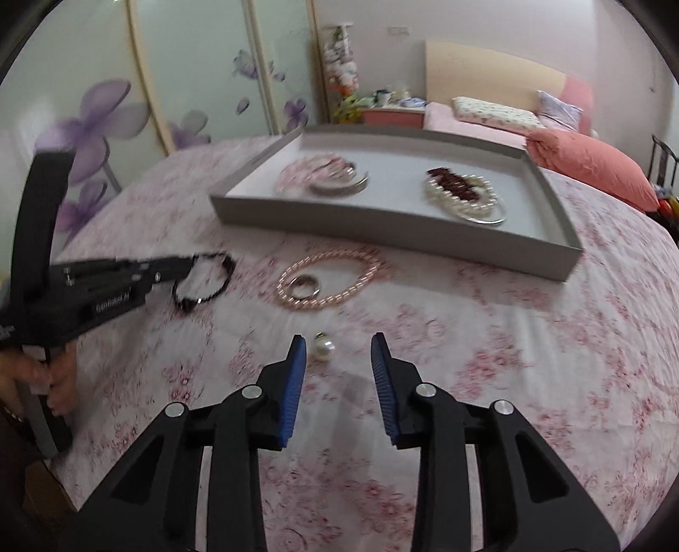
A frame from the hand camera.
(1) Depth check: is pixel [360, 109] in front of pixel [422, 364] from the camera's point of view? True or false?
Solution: false
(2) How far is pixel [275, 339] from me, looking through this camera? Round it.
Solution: 15 centimetres
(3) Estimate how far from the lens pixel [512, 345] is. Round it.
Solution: 13 centimetres
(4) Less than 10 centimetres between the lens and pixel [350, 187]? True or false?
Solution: false
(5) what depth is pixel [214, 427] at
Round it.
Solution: 6 centimetres
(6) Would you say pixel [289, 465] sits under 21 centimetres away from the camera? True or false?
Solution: true
